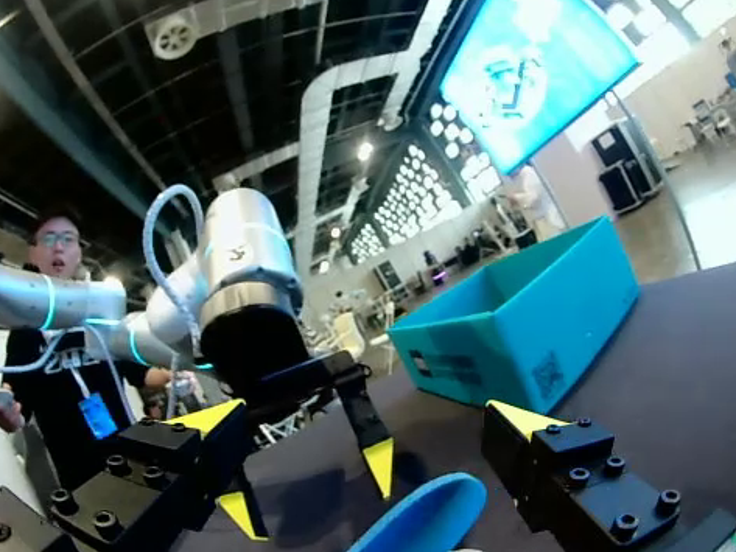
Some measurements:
The depth of the spot at pixel (464,224) is 6.4 m.
In this image, the spot at pixel (595,122) is behind the spot at pixel (263,262) by roughly 3.5 m.
Of the spot at pixel (550,94) and the spot at pixel (176,62), the more remote from the camera is the spot at pixel (176,62).
Comparing how far the spot at pixel (366,268) and the spot at pixel (525,139) are from the camera, the nearer is the spot at pixel (525,139).
Straight-line distance, the spot at pixel (595,122) to the spot at pixel (550,94): 4.3 m.
